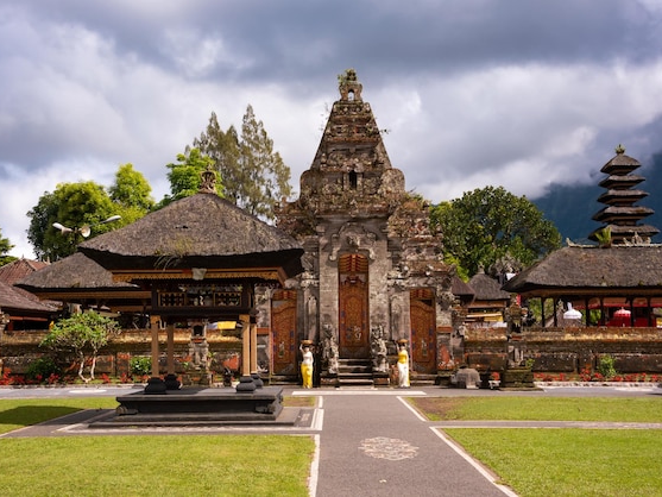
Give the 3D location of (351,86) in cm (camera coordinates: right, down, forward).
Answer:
(96, -769, 2981)

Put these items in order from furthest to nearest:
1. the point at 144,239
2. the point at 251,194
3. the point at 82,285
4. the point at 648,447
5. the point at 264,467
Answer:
the point at 251,194
the point at 82,285
the point at 144,239
the point at 648,447
the point at 264,467

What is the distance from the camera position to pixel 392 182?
30226mm

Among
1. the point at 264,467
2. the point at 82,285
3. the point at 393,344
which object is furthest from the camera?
the point at 82,285

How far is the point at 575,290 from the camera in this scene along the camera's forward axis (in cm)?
3200

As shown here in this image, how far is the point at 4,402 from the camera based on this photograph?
20.0m

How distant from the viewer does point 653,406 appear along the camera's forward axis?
703 inches

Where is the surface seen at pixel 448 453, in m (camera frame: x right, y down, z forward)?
(2.00, 3.48, 10.70)

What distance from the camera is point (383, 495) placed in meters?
8.06

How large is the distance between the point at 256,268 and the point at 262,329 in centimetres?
1229

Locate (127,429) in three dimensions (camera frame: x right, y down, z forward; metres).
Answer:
(-4.42, 3.95, 13.64)

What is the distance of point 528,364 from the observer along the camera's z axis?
25.9 metres

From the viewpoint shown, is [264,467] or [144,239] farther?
[144,239]

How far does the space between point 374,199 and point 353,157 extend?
2.39 meters

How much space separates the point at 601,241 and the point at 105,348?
2815 cm

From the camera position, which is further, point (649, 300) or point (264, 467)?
point (649, 300)

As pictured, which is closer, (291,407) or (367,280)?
(291,407)

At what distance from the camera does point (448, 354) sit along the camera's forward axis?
2722cm

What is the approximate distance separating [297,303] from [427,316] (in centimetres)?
571

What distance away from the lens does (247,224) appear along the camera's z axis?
617 inches

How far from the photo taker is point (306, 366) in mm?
25412

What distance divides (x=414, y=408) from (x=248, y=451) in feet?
25.5

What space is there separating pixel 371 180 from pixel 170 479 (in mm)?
20992
